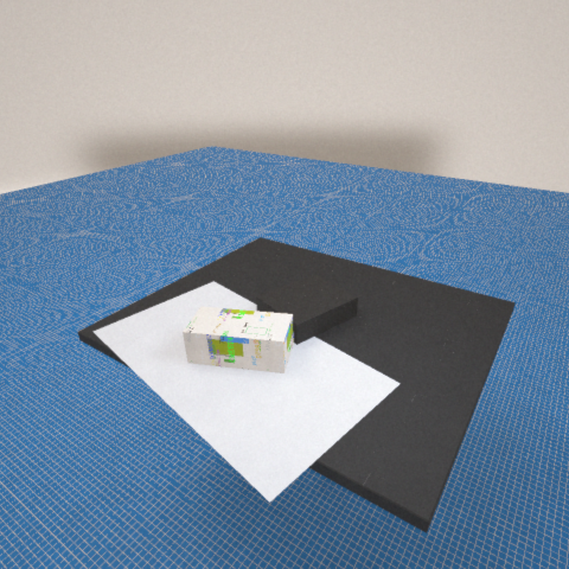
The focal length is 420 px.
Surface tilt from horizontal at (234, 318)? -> roughly 0°
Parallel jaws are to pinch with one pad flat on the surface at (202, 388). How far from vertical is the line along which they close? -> roughly 0°
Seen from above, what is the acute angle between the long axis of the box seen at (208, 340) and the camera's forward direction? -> roughly 78°
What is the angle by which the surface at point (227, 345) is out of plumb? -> roughly 0°
